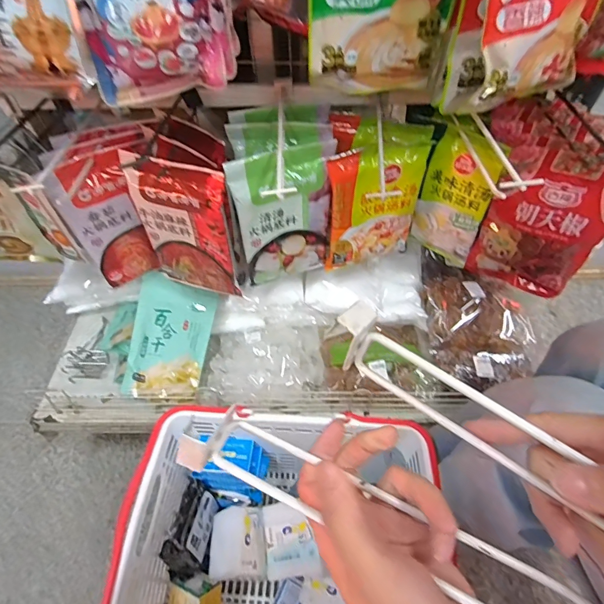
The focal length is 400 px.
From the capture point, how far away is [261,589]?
0.682m

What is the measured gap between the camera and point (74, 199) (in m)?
0.552

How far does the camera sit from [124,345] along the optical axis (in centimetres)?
73.3

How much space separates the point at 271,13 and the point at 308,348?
1.795ft

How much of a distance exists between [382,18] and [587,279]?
1.008m

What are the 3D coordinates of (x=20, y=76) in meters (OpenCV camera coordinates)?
(-0.249, -0.200, 0.351)

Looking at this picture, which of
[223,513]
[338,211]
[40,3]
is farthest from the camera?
[223,513]

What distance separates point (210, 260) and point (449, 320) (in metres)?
0.439

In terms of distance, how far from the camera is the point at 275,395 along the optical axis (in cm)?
69.7

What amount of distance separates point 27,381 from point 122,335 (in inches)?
15.18

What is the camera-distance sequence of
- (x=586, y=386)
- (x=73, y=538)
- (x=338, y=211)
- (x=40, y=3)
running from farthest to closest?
(x=73, y=538) → (x=338, y=211) → (x=586, y=386) → (x=40, y=3)

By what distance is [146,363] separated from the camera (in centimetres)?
69.7

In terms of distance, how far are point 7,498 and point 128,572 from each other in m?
0.439

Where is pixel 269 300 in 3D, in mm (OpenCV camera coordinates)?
(-63, -2, 755)

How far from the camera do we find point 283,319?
788 millimetres

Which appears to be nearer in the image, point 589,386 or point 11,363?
point 589,386

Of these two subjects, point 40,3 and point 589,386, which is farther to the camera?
point 589,386

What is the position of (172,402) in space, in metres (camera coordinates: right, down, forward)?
(-0.226, 0.176, 0.695)

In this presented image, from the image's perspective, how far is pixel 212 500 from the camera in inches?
26.66

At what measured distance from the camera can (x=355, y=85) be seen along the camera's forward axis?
482mm

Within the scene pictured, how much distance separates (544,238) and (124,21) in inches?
22.81

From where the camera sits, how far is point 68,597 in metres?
0.688

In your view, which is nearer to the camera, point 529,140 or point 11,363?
point 529,140
